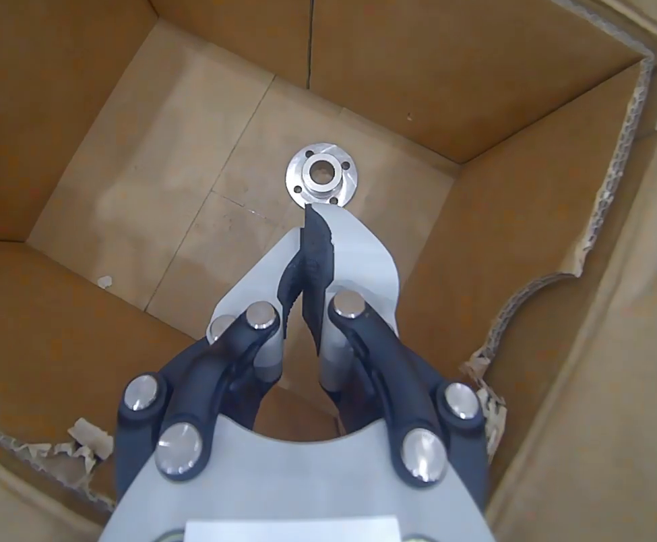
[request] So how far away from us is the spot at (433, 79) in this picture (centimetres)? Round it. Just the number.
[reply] 18
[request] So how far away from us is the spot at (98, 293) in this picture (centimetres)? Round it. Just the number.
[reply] 23
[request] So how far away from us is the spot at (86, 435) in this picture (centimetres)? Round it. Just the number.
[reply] 12
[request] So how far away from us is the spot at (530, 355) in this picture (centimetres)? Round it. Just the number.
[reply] 13
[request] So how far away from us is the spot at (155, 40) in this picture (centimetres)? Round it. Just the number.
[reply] 24
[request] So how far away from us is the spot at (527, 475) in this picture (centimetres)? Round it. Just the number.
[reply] 11
